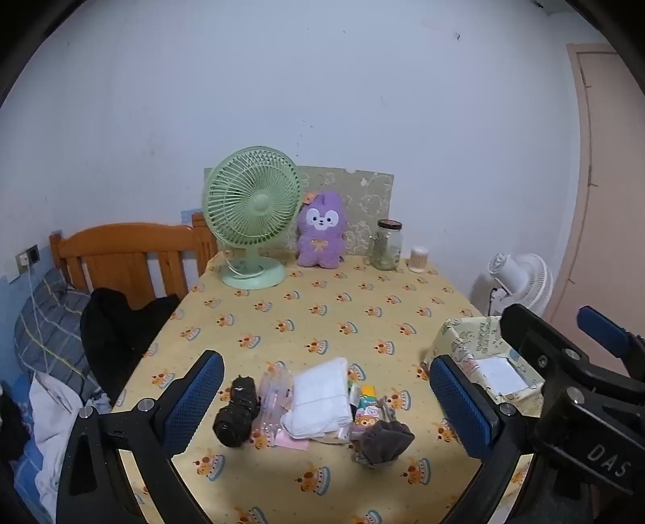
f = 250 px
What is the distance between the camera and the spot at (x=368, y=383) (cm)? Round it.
Roughly 34 centimeters.
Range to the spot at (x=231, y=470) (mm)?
Roughly 198 millimeters.
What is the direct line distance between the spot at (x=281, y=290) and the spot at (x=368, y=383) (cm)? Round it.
Roughly 31 centimeters.
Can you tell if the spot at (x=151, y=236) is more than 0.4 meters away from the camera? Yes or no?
Yes.
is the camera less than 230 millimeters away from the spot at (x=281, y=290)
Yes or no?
No.
